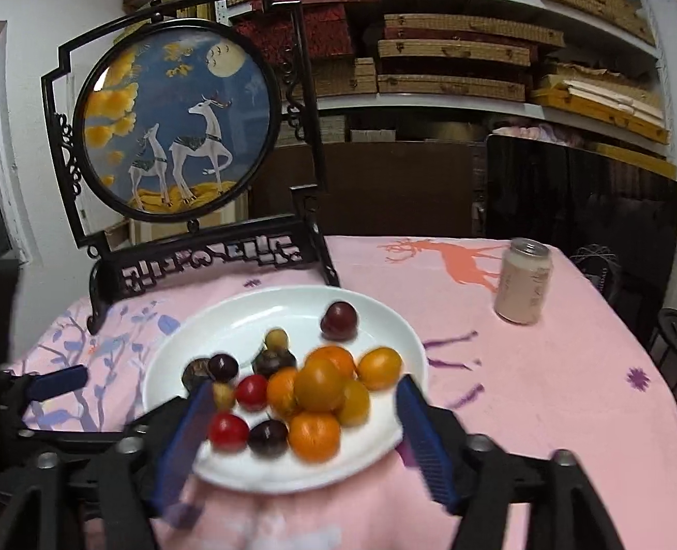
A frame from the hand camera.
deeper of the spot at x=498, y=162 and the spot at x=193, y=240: The spot at x=498, y=162
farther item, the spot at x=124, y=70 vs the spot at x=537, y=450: The spot at x=124, y=70
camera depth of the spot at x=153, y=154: 37 cm
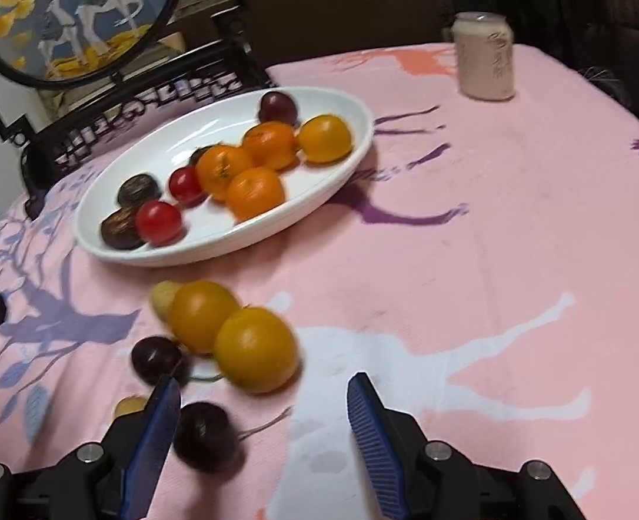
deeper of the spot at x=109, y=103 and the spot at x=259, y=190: The spot at x=109, y=103
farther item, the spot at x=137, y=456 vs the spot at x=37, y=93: The spot at x=37, y=93
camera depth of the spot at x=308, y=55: 102 cm
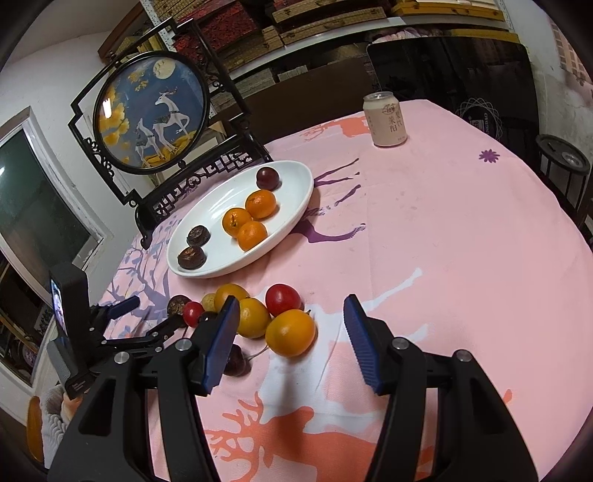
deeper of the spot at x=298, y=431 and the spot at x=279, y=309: The spot at x=279, y=309
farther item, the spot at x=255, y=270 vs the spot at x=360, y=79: The spot at x=360, y=79
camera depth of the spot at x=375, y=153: 34 cm
